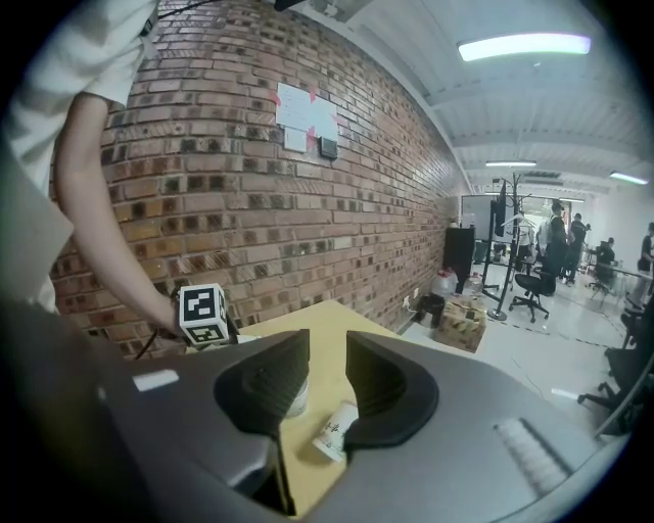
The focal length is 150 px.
[request] Please identify which of the spot at column 447, row 224 and the spot at column 301, row 238 is nearest the camera. Use a full sentence.
[reply] In the depth comparison of the spot at column 447, row 224 and the spot at column 301, row 238, the closer one is the spot at column 301, row 238.
[request] Which is the more faraway one, the spot at column 371, row 136 or the spot at column 305, row 298? Use a full sentence.
[reply] Measured from the camera, the farther of the spot at column 371, row 136 and the spot at column 305, row 298 is the spot at column 371, row 136.
[request] Estimate how far the spot at column 361, row 142 lies from the spot at column 431, row 325 in the physical scene. A rough figure will do. Use a full sentence.
[reply] The spot at column 361, row 142 lies at a distance from the spot at column 431, row 325 of about 1.79 metres.
[request] camera to the spot at column 361, row 142 distance pls
A rough figure will do. Use a full sentence.
[reply] The spot at column 361, row 142 appears at a camera distance of 0.71 metres.
[request] What's the length of the vector from the spot at column 447, row 224 to the spot at column 371, row 136? A rough figure will do. Use a full sentence.
[reply] A straight line from the spot at column 447, row 224 to the spot at column 371, row 136 would be 1.93 metres long.
[request] Which one is farther, camera-wise: the spot at column 363, row 209 or the spot at column 431, row 325? Use a full sentence.
[reply] Checking the spot at column 363, row 209 against the spot at column 431, row 325, the farther from the camera turns out to be the spot at column 431, row 325.
